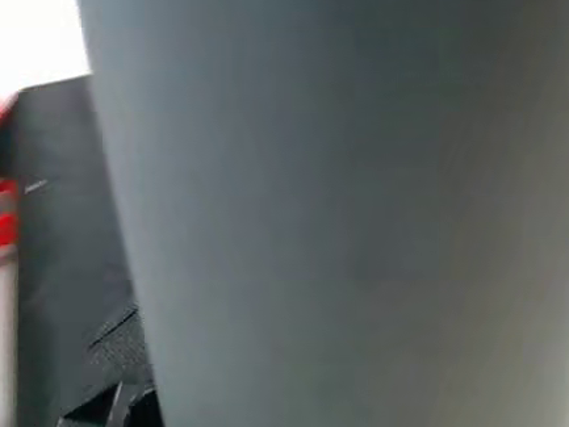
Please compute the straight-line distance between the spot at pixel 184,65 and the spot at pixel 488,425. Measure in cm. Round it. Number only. 5
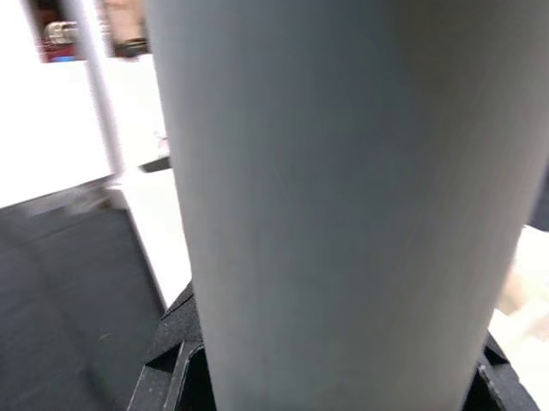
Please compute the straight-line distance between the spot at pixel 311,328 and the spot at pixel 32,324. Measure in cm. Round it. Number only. 39
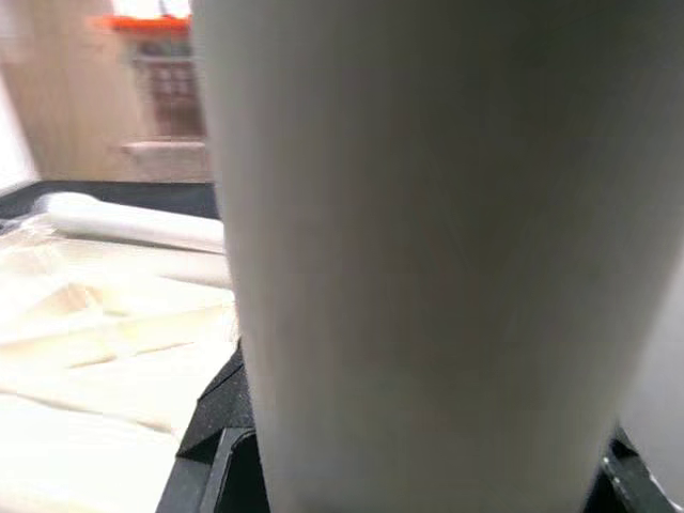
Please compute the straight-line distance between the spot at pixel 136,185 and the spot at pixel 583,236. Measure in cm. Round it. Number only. 75
